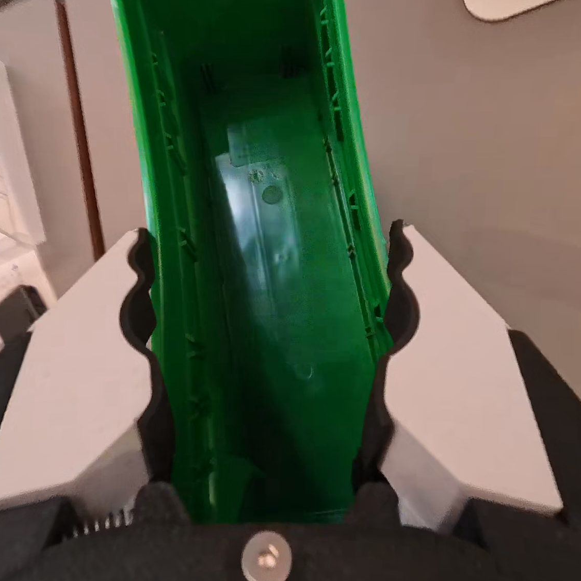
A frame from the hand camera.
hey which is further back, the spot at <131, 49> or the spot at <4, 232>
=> The spot at <4, 232>.
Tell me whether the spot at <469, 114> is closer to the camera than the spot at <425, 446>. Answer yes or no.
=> No.
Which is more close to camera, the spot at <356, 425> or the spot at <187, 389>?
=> The spot at <187, 389>.
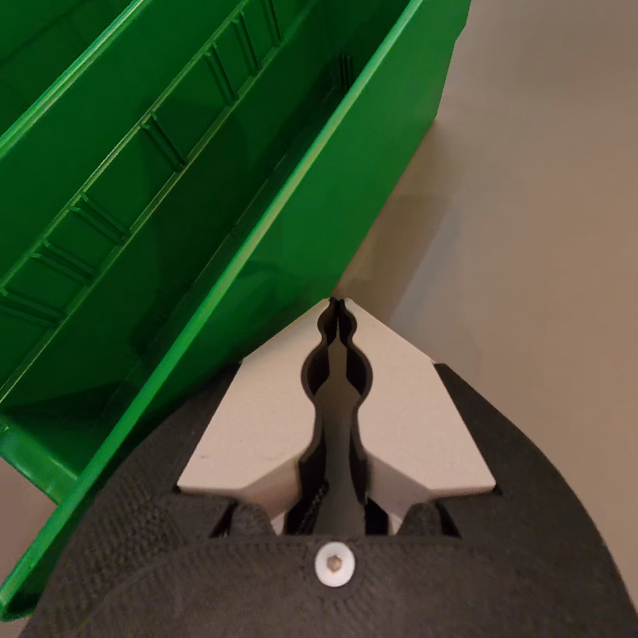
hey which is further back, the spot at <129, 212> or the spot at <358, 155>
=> The spot at <129, 212>.
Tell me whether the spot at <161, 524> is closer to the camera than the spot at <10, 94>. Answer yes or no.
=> Yes.
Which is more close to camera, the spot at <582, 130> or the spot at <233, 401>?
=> The spot at <233, 401>.
